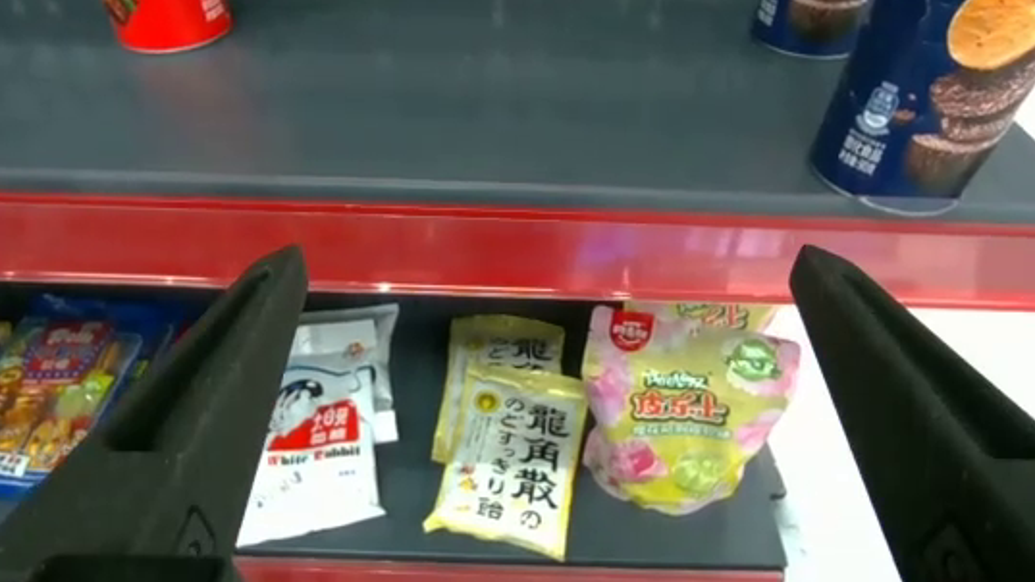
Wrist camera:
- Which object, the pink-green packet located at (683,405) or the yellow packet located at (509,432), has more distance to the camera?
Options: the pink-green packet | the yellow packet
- the yellow packet
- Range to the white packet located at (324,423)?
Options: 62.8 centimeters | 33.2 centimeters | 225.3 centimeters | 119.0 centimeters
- 62.8 centimeters
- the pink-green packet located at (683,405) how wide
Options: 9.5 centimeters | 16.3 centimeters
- 16.3 centimeters
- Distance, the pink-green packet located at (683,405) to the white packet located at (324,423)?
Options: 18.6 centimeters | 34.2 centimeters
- 34.2 centimeters
